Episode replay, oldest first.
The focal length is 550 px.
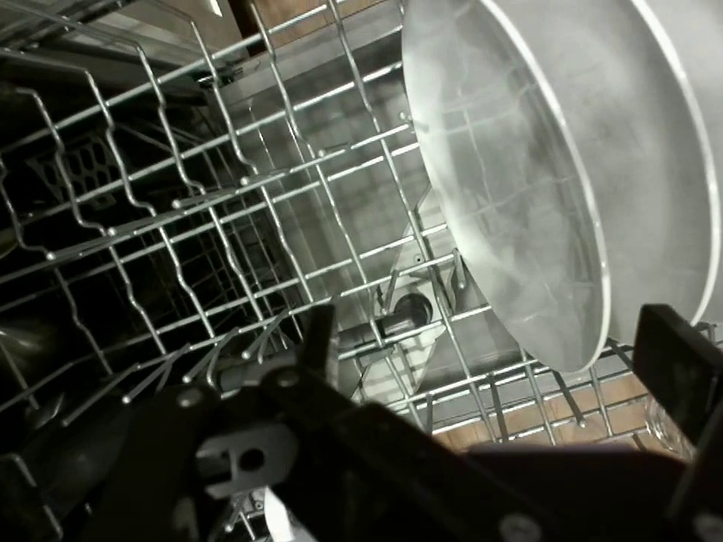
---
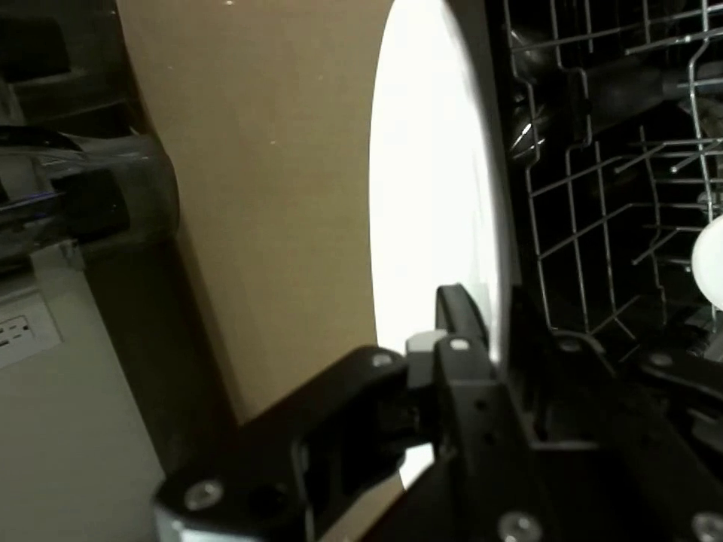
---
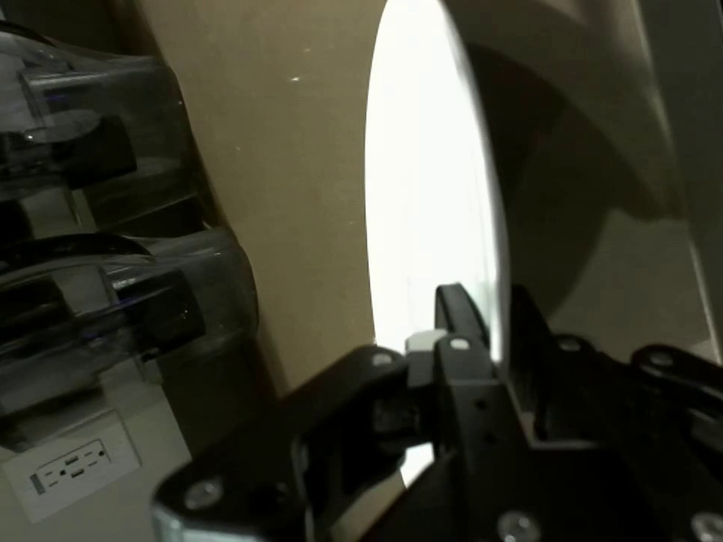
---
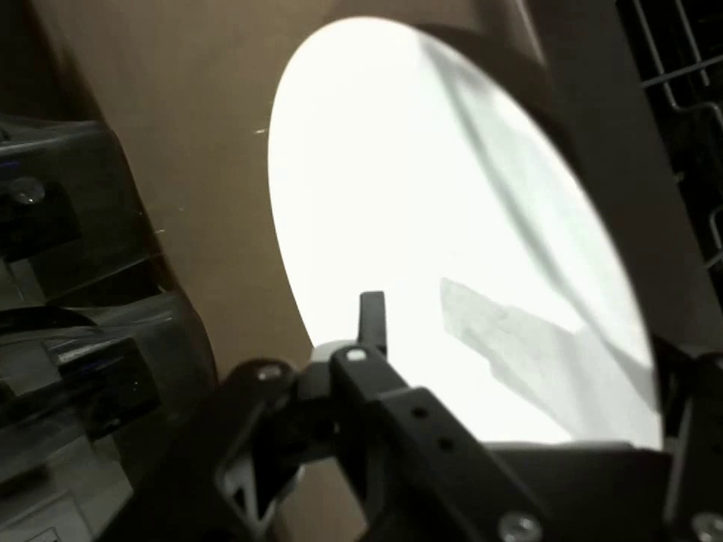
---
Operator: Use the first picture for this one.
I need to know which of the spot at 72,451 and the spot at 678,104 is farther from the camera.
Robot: spot at 72,451
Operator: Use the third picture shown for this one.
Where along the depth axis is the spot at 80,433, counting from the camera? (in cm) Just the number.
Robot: 64.6
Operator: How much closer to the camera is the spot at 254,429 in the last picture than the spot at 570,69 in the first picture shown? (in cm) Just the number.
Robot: 12.0
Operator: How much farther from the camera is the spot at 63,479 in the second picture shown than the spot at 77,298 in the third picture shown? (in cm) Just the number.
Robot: 28.9
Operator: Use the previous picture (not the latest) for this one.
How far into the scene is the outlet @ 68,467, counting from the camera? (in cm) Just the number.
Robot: 63.9
